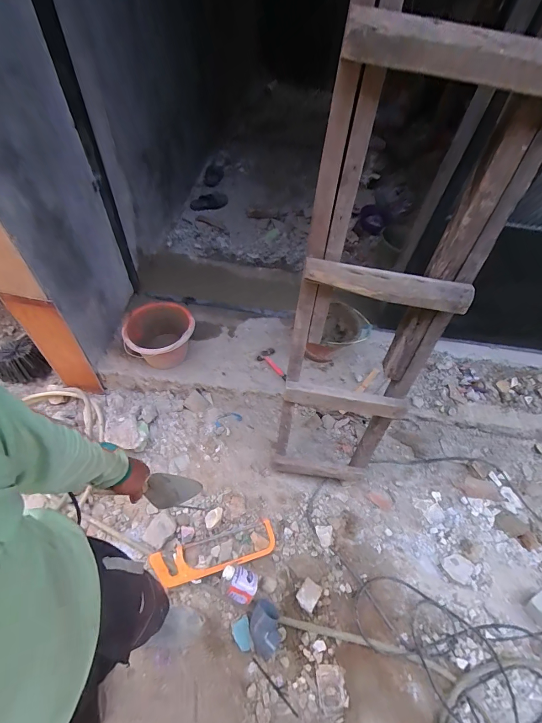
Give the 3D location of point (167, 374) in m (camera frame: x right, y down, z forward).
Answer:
(-0.465, 0.056, 1.470)

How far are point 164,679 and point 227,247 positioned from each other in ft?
6.692

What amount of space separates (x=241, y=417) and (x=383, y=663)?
967 millimetres

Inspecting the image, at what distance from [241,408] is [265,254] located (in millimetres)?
1141

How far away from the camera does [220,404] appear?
1.463m

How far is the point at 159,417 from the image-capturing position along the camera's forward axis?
4.803ft

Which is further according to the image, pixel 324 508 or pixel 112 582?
pixel 324 508

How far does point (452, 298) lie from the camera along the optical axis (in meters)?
0.771

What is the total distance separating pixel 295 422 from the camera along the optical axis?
4.780 ft

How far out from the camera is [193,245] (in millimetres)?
2017

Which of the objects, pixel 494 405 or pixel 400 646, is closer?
pixel 400 646

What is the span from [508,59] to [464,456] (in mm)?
1403

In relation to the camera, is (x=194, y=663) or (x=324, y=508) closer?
(x=194, y=663)

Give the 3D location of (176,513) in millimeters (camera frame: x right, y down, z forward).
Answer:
(-369, 596, 1286)

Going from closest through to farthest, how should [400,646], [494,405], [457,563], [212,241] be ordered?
[400,646] → [457,563] → [494,405] → [212,241]

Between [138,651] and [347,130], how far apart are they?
149.0cm

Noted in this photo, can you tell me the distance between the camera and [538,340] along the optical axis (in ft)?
5.796

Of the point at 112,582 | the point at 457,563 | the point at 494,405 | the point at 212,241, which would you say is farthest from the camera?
the point at 212,241

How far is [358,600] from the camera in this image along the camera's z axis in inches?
46.48

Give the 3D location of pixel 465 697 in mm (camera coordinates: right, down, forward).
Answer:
(623, 1076, 1054)

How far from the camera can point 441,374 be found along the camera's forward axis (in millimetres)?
1612

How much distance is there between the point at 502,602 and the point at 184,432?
1.355 metres

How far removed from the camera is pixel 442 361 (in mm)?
1665
